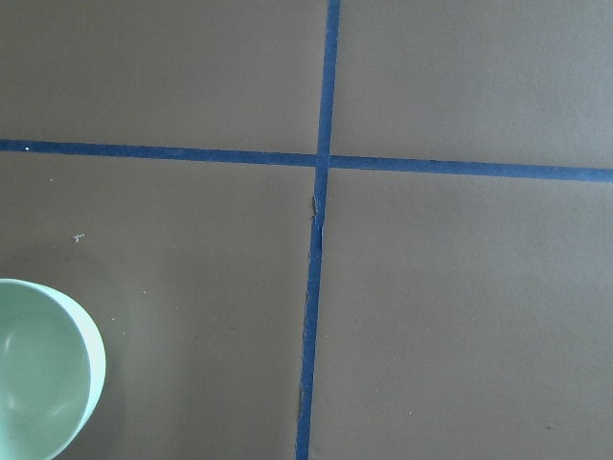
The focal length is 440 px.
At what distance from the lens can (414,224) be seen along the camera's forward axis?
1.144 feet

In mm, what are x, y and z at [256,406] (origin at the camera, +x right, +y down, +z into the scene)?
(-41, 142, 352)

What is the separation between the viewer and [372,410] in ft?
1.131

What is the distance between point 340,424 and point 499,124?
266 mm

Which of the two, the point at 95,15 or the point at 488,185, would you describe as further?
the point at 95,15

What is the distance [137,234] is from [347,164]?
0.596ft

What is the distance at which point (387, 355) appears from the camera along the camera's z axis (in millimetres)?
346

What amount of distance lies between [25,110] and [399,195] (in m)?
0.325

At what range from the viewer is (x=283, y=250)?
0.356m

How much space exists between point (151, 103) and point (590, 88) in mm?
351

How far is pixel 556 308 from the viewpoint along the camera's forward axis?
33.8cm

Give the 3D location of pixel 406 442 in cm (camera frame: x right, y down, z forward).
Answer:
(7.6, 16.5, 34.2)

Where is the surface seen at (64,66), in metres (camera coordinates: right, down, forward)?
(-0.208, -0.138, 0.377)

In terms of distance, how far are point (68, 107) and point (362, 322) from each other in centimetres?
30.4

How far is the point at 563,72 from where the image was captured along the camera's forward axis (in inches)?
13.56

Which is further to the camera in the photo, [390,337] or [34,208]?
[34,208]

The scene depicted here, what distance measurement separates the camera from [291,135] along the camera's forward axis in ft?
1.179

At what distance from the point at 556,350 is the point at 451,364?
3.14 inches

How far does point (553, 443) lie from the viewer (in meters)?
0.333

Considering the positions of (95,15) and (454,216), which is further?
(95,15)

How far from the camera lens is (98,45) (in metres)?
0.376
